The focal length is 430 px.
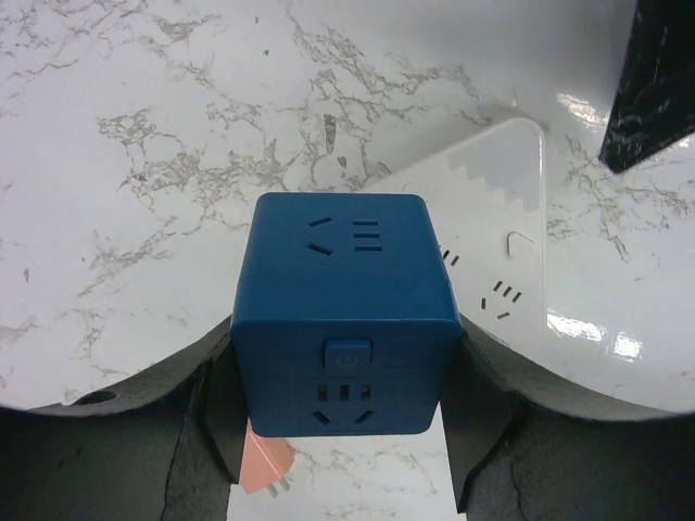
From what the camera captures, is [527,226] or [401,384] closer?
[401,384]

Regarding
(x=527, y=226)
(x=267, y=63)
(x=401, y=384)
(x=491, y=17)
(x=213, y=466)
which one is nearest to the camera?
(x=213, y=466)

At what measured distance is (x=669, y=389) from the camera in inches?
10.67

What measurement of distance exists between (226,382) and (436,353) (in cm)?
5.3

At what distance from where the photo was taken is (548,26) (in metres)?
0.25

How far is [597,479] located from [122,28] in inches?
15.17

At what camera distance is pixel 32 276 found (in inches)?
14.36

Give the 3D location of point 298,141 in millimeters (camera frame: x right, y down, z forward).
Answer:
(-39, -84, 297)

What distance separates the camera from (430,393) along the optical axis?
12.3 centimetres

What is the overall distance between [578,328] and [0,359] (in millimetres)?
486

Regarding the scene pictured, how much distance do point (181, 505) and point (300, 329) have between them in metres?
0.04

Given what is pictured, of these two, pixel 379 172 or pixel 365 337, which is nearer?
pixel 365 337

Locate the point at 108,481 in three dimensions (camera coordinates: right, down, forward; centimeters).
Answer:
(-3.4, 3.0, 5.8)

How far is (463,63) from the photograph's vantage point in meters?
0.27

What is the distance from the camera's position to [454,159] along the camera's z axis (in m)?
0.23

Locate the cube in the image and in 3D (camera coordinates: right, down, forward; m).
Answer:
[345, 282], at (-0.002, 0.006, 0.114)

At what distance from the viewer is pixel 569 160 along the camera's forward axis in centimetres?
26.3

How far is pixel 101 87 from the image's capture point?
0.32 meters
